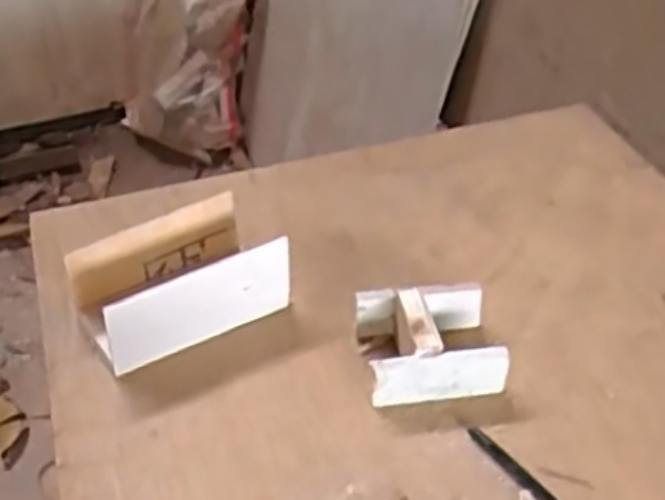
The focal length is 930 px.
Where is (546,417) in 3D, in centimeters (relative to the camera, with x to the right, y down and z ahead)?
(13.4, 10.8, 62.3)

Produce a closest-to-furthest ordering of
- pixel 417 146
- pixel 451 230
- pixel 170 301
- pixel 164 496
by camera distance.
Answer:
pixel 164 496
pixel 170 301
pixel 451 230
pixel 417 146

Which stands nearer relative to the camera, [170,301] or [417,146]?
[170,301]

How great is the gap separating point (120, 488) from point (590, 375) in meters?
0.323

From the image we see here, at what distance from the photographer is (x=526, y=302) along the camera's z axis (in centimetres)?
70.6

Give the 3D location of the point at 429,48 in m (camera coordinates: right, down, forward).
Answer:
(0.143, -0.310, 1.492)

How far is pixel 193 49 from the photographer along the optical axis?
86.15 inches

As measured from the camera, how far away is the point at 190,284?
0.644m

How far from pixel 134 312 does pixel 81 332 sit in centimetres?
8.5

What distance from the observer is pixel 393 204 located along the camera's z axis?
2.617 ft

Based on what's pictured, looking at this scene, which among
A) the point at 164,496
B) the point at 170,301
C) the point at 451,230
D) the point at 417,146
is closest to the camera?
the point at 164,496

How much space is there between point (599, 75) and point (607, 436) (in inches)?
27.74

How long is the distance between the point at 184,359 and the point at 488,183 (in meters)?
0.306

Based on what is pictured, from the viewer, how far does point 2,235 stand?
2.035 m

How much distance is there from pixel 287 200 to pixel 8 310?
1.235m

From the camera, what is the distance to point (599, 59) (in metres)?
1.226

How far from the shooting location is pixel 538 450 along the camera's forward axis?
0.599m

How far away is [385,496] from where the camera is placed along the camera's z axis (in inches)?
22.36

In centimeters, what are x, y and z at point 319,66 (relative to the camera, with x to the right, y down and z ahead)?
(-3.3, -36.9, 191.4)

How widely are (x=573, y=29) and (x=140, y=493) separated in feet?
3.010

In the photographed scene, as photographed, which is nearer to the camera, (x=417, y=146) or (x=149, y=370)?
(x=149, y=370)

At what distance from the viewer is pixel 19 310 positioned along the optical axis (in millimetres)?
1856
